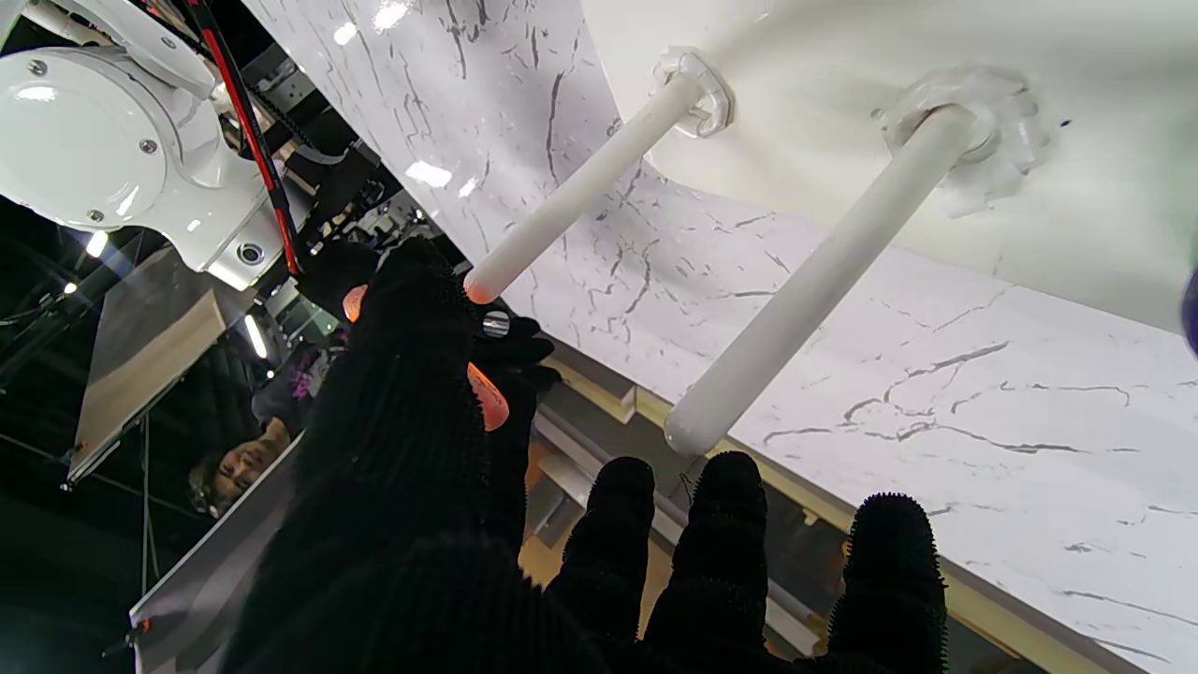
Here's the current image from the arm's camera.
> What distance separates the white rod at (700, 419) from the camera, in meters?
0.091
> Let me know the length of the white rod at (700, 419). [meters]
0.088
